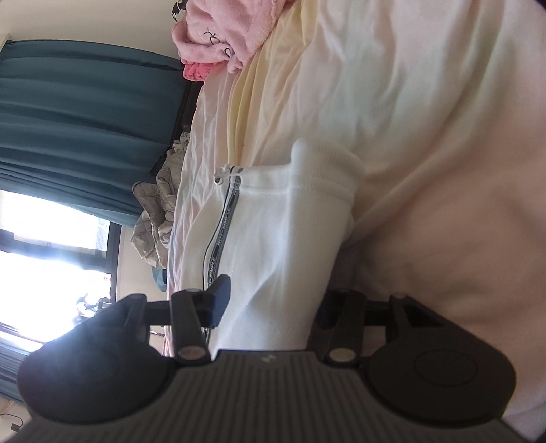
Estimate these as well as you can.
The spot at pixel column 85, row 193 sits 131 cm from the camera.
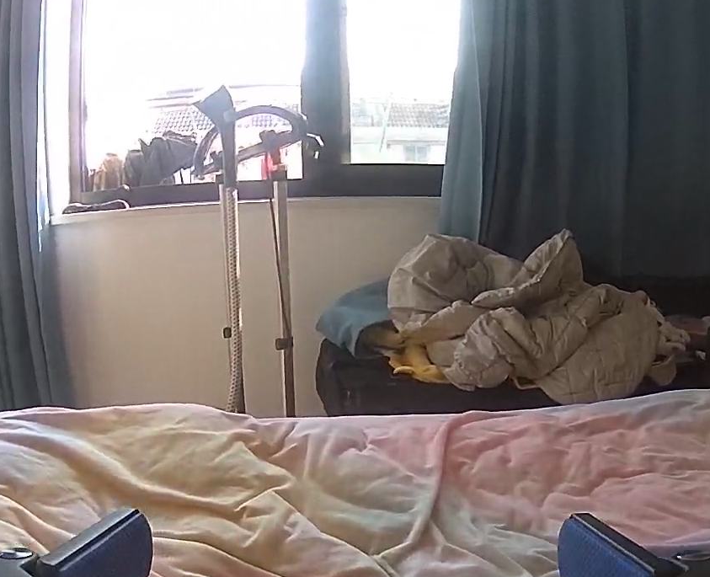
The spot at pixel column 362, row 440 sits 64 cm from the camera.
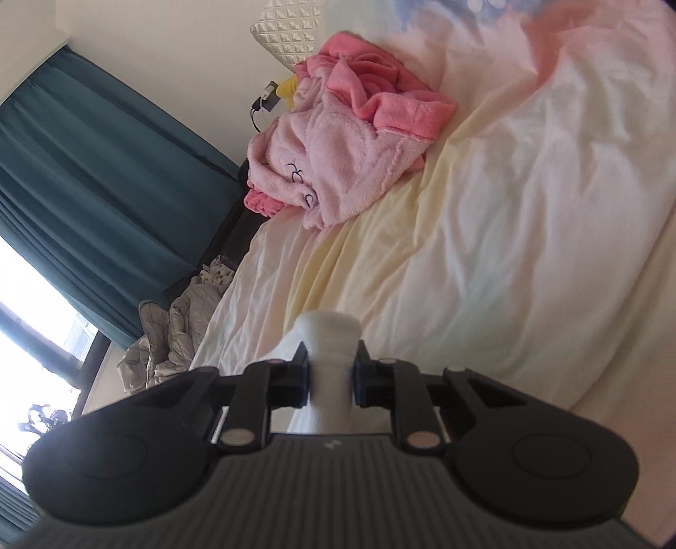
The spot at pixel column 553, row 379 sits 12 cm from the camera.
